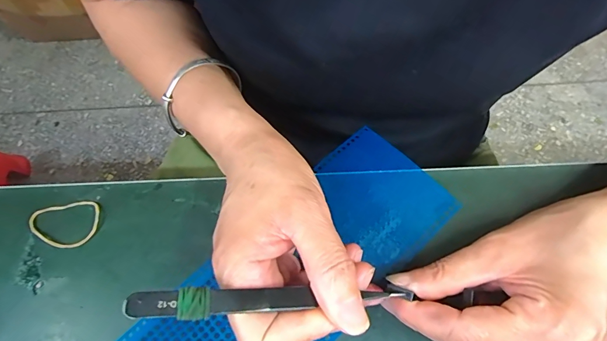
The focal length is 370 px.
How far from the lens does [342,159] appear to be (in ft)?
0.875

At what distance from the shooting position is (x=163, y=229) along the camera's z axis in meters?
0.251

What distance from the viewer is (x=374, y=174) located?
10.22 inches

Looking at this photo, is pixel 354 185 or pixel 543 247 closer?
pixel 543 247

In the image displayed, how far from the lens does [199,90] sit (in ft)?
0.813

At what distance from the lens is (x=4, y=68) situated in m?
1.311

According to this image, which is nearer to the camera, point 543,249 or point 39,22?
point 543,249

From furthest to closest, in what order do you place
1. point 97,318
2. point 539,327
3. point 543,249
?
1. point 97,318
2. point 543,249
3. point 539,327

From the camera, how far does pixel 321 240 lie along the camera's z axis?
17.3 centimetres

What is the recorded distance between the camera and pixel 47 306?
23.4 cm

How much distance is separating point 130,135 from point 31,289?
101.7cm

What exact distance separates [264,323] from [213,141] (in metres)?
0.117

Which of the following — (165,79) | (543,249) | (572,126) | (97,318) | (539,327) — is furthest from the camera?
(572,126)

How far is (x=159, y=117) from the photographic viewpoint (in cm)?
120.4

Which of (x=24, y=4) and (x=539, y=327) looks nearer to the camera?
(x=539, y=327)

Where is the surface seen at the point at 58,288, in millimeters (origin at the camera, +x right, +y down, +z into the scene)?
(-157, 75, 238)

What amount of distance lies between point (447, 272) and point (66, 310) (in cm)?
23.0

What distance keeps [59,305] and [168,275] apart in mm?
69

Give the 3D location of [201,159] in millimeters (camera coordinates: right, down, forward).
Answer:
(-125, -13, 453)

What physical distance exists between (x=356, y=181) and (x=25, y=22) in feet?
4.354

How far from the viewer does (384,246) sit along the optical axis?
23.9cm

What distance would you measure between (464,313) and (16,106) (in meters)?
1.492

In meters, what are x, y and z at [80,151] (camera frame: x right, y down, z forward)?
(-0.691, -0.059, 1.148)
